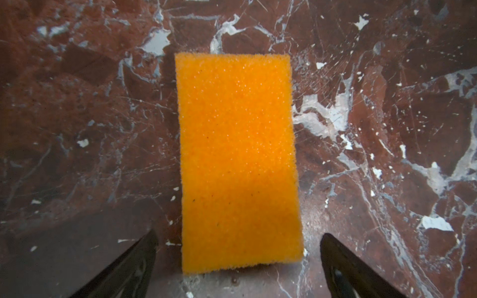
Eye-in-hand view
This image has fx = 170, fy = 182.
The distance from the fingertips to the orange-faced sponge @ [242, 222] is 1.2 centimeters.
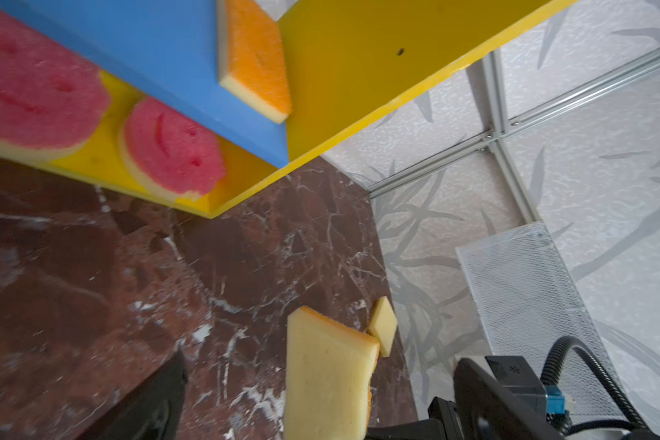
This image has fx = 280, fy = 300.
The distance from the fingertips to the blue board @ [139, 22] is 22.5 centimeters.
